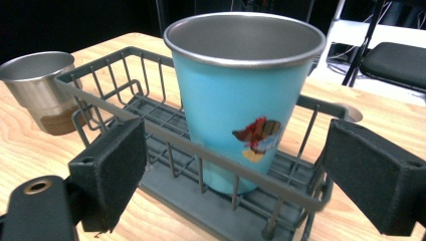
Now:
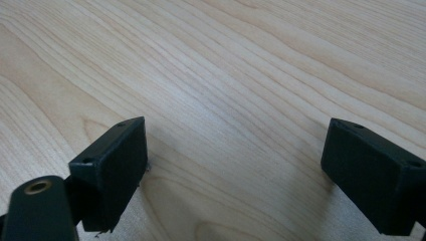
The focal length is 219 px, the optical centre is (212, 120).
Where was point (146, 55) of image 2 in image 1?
out of view
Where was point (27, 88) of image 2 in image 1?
out of view
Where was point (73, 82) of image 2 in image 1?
out of view
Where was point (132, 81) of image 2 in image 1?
out of view
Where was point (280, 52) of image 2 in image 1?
out of view
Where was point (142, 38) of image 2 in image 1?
out of view
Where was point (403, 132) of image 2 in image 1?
out of view
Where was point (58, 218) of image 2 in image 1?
on the gripper
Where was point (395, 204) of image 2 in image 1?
on the gripper
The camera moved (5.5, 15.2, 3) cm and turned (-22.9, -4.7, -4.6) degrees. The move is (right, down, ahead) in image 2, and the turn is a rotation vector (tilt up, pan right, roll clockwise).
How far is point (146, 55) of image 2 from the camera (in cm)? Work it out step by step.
In image 1: out of view, so can't triangulate
Depth ~ 13.1 cm
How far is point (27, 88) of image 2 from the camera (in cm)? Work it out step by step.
In image 1: out of view, so can't triangulate
Depth ~ 12.1 cm
